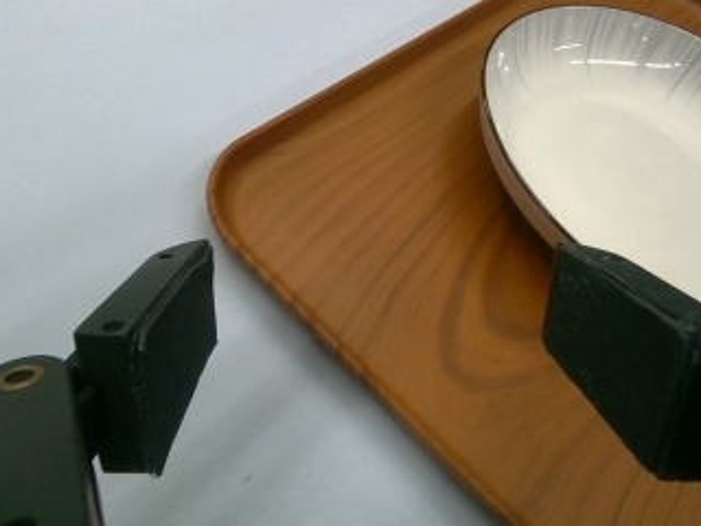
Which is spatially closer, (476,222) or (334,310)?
(334,310)

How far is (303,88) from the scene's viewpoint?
0.222m

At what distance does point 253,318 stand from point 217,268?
2.3 cm

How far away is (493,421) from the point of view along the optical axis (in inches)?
6.24

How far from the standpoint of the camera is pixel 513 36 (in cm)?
22.3

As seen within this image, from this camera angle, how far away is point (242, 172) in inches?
7.20

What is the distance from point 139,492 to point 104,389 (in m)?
0.081

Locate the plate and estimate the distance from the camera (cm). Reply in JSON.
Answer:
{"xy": [638, 143], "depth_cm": 24.3}

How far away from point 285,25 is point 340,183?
105 millimetres

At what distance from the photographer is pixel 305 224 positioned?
0.591 feet

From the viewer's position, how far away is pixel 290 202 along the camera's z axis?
18.3cm

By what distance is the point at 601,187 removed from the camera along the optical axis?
0.730ft

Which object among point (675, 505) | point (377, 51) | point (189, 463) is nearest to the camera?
point (189, 463)

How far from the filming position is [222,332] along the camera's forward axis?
157 mm

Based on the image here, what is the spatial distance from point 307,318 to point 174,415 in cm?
7.8

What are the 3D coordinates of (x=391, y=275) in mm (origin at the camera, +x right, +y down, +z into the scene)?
(15, 4, 178)

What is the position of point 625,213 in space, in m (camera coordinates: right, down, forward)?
(0.124, -0.022, 0.219)

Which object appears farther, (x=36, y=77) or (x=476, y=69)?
(x=476, y=69)
